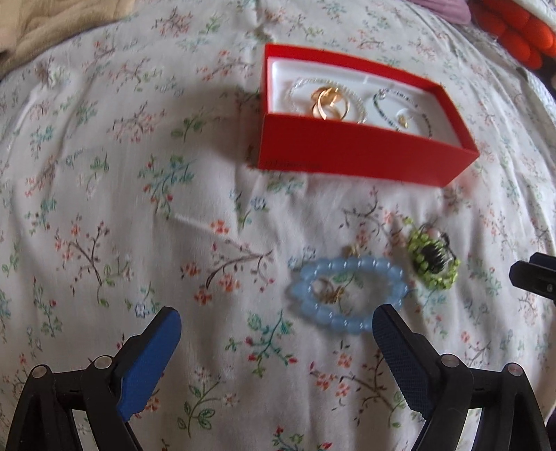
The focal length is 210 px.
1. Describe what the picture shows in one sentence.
A red open-topped box holding some jewellery sits on a white flowered cloth, with beaded bracelets lying nearby and black gripper parts at the edge of the view.
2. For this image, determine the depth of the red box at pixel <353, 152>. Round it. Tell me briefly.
17 cm from the camera.
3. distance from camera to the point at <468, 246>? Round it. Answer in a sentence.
Its depth is about 19 cm.
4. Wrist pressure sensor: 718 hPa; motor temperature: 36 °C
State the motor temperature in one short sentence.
The motor temperature is 36 °C.
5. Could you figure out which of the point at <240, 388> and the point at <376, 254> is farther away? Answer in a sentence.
The point at <376, 254> is the farther one.
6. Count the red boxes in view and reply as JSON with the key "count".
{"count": 1}
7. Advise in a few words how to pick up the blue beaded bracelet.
Pinch it gently; don't pull hard.
